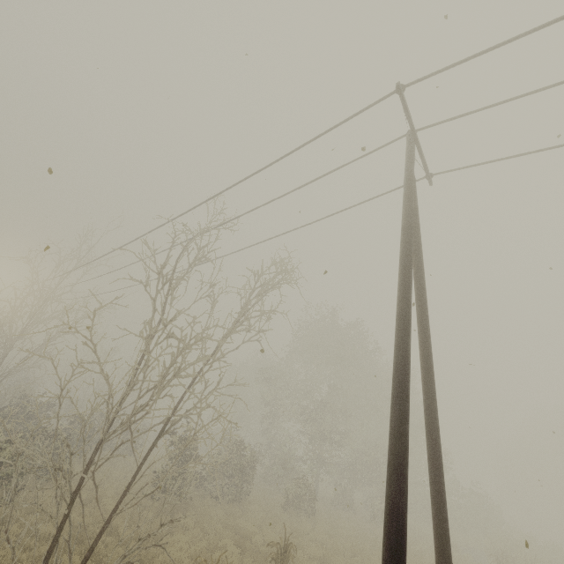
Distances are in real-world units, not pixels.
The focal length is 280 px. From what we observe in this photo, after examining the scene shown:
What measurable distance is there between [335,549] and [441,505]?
13.0 metres

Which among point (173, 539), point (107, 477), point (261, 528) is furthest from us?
point (107, 477)

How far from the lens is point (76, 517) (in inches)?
416

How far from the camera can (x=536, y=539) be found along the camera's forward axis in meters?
24.8

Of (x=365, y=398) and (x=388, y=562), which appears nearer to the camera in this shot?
(x=388, y=562)

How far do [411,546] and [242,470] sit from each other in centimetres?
1135

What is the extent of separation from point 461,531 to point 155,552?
97.7 feet

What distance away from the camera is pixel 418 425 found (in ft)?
98.0

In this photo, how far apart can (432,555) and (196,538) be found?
15.1 meters

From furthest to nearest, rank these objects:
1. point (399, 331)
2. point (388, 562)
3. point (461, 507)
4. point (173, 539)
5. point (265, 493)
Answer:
point (461, 507) > point (265, 493) > point (173, 539) > point (399, 331) > point (388, 562)

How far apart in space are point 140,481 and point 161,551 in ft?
27.2

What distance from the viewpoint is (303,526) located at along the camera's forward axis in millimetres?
15484

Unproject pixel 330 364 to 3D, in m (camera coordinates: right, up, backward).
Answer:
(4.93, -8.46, -28.97)

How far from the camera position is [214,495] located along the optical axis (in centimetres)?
1803

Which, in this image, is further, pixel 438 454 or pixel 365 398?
pixel 365 398

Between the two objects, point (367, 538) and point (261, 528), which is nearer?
point (261, 528)

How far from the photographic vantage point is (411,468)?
2930 cm

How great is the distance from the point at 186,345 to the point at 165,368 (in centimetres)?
86

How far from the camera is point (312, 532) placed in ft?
52.4
